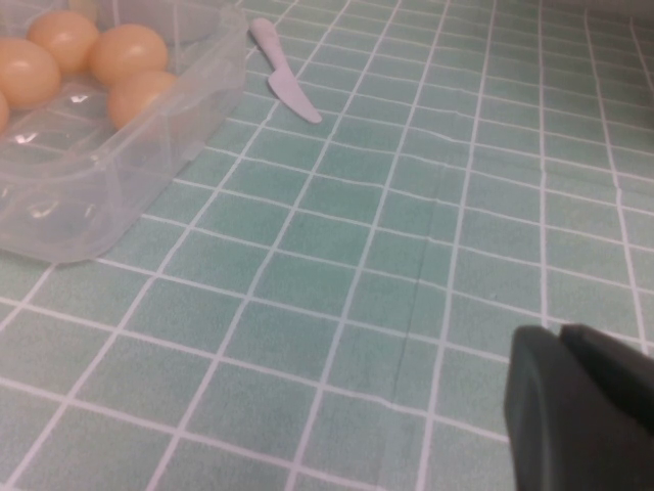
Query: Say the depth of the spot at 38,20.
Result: 42.7 centimetres.
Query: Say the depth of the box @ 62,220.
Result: 29.3 centimetres.
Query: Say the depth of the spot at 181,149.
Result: 36.8 centimetres.
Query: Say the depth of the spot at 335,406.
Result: 25.8 centimetres.
